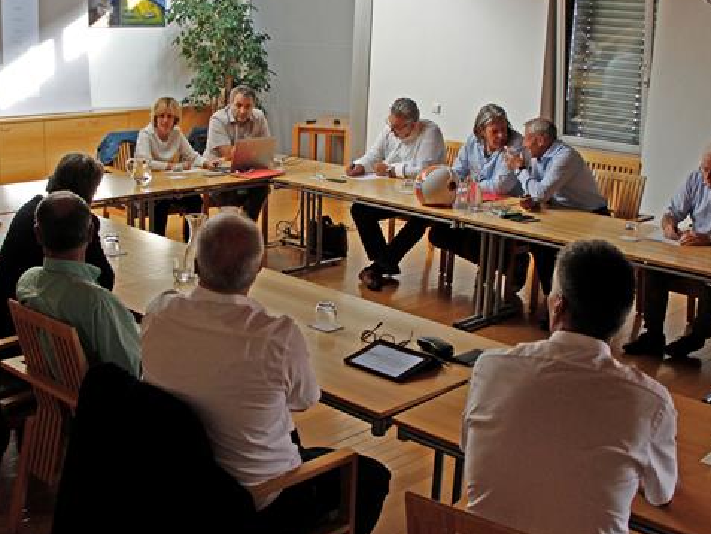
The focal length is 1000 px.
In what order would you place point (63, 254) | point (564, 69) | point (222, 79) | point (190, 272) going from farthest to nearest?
1. point (222, 79)
2. point (564, 69)
3. point (190, 272)
4. point (63, 254)

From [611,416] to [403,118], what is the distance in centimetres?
511

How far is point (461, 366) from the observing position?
132 inches

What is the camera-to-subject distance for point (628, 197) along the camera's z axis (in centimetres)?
663

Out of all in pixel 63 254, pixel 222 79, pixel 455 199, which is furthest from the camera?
pixel 222 79

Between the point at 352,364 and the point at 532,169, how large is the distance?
3328 mm

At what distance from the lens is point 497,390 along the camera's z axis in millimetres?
2255

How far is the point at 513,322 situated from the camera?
249 inches

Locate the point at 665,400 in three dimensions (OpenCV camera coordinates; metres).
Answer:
(0.67, 0.29, 2.20)

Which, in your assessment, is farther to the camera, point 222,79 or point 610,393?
point 222,79

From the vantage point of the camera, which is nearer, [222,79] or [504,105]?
[504,105]

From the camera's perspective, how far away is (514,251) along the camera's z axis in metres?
6.34

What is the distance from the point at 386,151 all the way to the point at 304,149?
344 centimetres

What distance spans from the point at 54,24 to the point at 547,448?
8723mm

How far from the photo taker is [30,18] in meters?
9.52

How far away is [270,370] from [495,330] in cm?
374

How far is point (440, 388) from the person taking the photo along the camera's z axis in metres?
3.16

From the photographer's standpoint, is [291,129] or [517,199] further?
[291,129]

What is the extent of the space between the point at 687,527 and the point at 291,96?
357 inches

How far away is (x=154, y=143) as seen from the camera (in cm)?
718

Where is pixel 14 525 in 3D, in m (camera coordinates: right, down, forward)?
(-1.22, 0.92, 3.57)

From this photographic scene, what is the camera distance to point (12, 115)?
9548 millimetres

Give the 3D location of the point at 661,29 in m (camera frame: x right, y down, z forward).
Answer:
(2.31, -1.80, 7.58)
